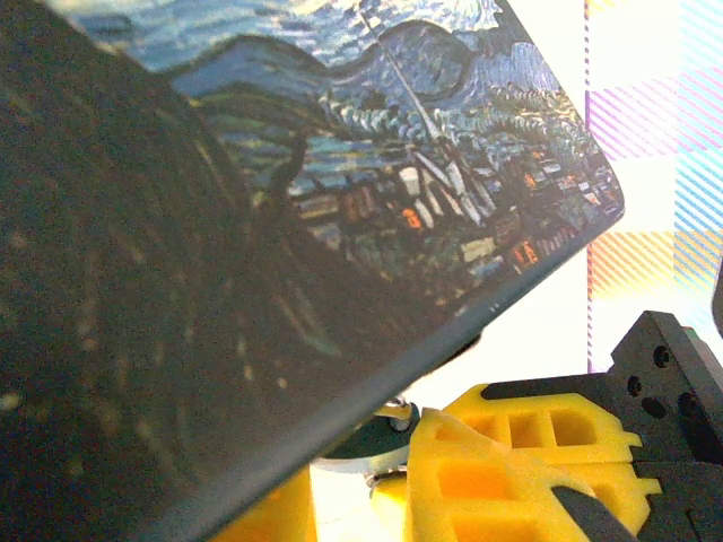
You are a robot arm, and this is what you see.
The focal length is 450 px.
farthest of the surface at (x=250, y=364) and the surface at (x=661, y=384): The surface at (x=661, y=384)
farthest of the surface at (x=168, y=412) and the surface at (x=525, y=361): The surface at (x=525, y=361)
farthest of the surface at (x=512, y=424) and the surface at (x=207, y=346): The surface at (x=512, y=424)
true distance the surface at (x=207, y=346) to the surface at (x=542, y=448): 9.6 centimetres
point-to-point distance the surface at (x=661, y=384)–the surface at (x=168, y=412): 13.4 centimetres
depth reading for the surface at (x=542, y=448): 11.2 centimetres
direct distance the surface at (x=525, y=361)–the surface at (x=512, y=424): 28.7 centimetres
